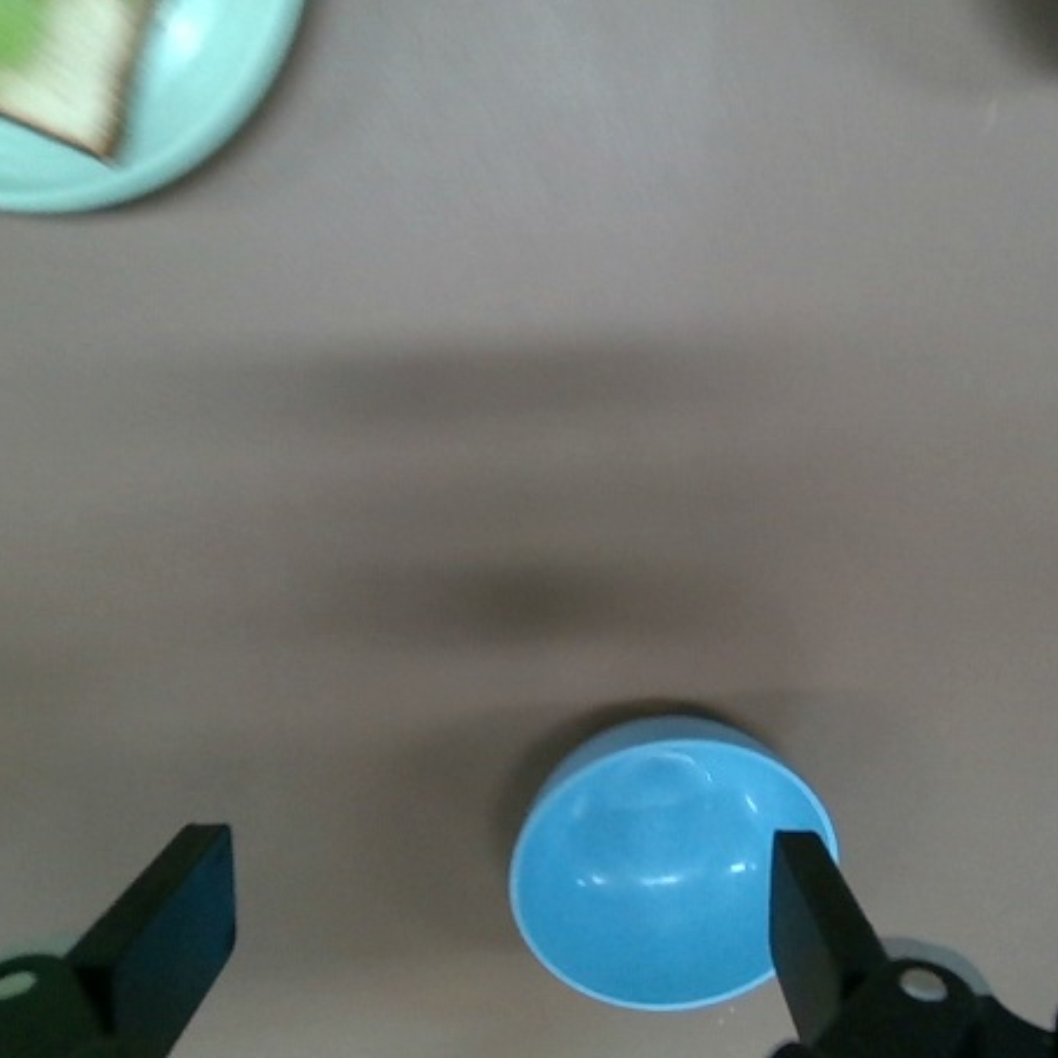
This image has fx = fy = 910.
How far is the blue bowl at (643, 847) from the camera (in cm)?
39.6
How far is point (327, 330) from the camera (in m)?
0.348
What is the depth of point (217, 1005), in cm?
44.2
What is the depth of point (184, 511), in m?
0.366
